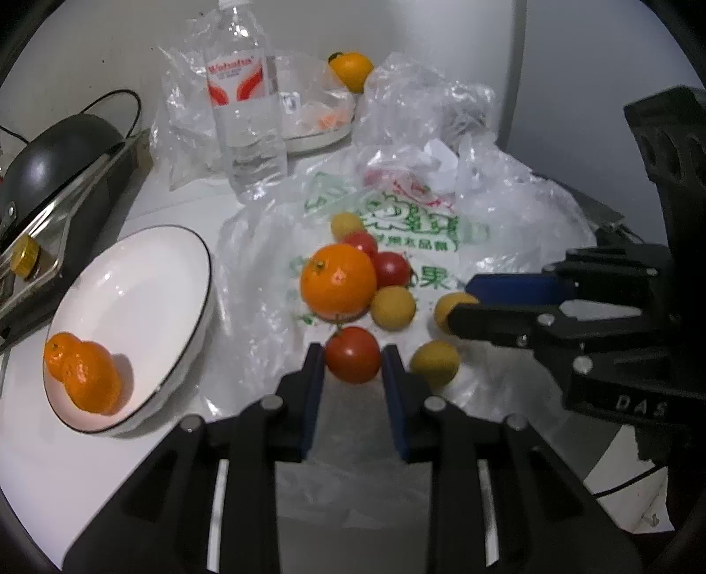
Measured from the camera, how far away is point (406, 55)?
205mm

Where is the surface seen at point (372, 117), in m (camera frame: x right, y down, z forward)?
(0.020, -0.161, 0.223)

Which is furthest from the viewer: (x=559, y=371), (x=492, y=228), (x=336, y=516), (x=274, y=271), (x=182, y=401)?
(x=492, y=228)

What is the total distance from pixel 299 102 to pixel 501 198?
0.907 feet

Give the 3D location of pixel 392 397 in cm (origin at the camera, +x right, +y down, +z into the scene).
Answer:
(1.5, 3.9, 8.8)

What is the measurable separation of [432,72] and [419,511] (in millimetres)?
335

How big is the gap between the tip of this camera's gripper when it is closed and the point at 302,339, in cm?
3.8

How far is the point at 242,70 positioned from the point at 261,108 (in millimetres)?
42

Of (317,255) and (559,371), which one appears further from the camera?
(317,255)

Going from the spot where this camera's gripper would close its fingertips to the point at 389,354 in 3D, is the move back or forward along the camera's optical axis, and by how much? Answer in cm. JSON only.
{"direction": "back", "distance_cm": 1.9}

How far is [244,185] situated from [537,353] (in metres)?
0.27

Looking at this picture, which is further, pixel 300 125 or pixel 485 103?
pixel 300 125

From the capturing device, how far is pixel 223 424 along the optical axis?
68mm

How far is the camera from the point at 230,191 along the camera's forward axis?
0.929ft

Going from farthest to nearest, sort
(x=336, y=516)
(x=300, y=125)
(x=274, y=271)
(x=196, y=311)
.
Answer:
(x=300, y=125)
(x=274, y=271)
(x=196, y=311)
(x=336, y=516)

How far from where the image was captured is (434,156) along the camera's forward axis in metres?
0.20

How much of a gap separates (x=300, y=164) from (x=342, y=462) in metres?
0.33

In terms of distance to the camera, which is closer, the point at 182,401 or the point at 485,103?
the point at 182,401

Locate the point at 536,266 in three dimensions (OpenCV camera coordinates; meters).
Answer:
(0.149, -0.015, 0.179)

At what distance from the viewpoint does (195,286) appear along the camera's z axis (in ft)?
0.54

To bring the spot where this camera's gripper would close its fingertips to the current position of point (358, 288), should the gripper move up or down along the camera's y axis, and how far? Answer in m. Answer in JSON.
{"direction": "up", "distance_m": 0.033}

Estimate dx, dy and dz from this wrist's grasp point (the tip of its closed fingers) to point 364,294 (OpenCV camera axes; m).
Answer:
(0.008, -0.030, 0.018)

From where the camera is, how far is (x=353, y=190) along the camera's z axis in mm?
234

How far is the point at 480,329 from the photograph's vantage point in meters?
0.11

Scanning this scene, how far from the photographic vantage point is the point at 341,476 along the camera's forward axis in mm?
104

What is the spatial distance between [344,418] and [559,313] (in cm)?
11.0

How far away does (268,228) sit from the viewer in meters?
0.18
